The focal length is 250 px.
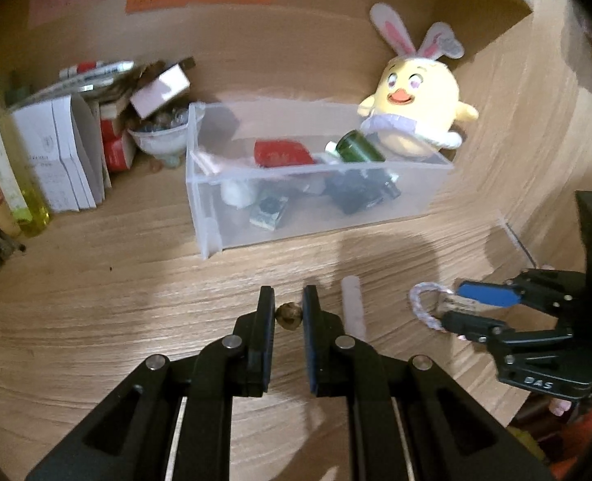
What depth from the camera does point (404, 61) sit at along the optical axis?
29.3 cm

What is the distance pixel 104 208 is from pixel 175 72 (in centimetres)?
17.8

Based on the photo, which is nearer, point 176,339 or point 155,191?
point 176,339

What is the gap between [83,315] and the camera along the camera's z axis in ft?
0.453

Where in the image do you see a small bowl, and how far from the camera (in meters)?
[159, 138], 0.244 meters

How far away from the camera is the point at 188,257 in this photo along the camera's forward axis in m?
0.196

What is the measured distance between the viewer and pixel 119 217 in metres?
0.213

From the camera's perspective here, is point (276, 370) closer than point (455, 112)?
Yes

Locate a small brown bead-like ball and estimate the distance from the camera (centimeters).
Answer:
(289, 315), 12.3 centimeters

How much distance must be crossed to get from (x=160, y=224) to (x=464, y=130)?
483mm

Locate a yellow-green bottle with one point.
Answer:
(8, 162)

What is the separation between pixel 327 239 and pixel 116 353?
0.662 ft

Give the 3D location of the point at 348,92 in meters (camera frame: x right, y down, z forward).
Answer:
(0.096, -0.267, 0.391)

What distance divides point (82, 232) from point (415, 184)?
1.134 ft

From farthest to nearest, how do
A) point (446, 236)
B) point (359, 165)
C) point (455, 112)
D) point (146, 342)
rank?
point (455, 112)
point (446, 236)
point (359, 165)
point (146, 342)

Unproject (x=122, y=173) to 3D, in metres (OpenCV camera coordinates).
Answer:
(-0.227, -0.085, 0.262)

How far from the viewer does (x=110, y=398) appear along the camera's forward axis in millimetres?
46

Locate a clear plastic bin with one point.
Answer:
(421, 195)

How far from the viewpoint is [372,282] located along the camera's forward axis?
203mm

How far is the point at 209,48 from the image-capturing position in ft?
0.861

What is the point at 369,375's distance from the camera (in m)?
0.064
